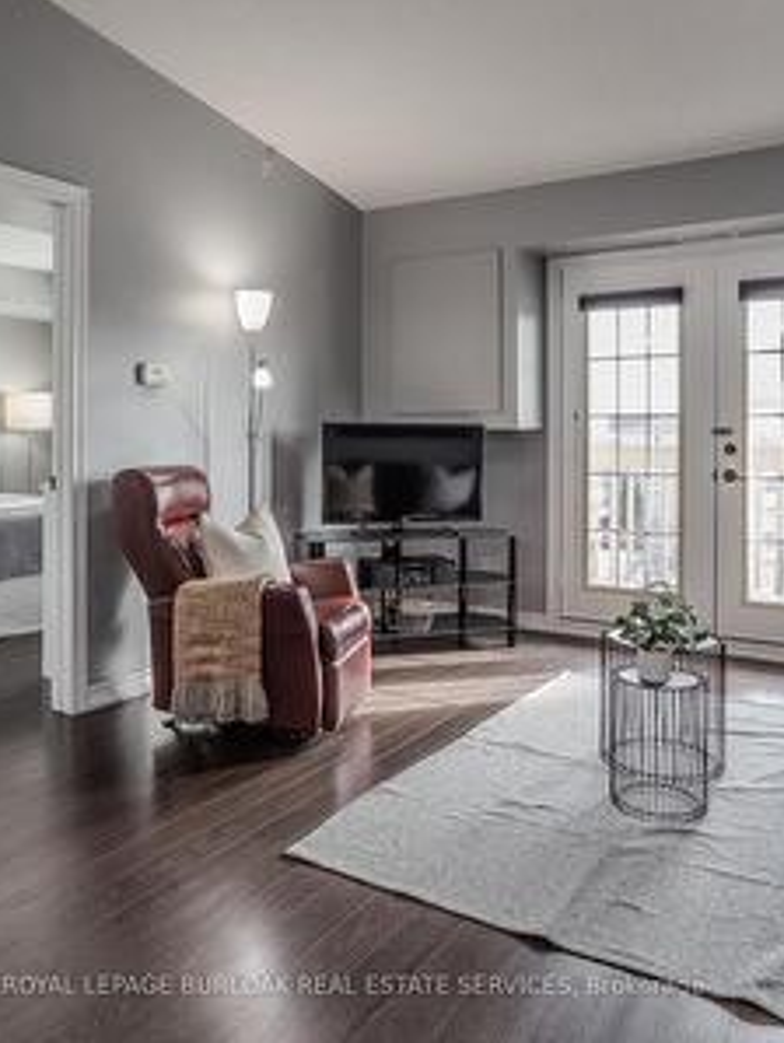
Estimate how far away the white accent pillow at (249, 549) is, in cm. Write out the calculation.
Edges: (198, 545), (285, 545)
Real size ≈ 33.7 cm
Apparent size = 285 - 198 = 87 px
Focal length ≈ 910 px
Depth = focal length * real size / apparent size = 910 * 33.7 / 87 = 352.5 cm
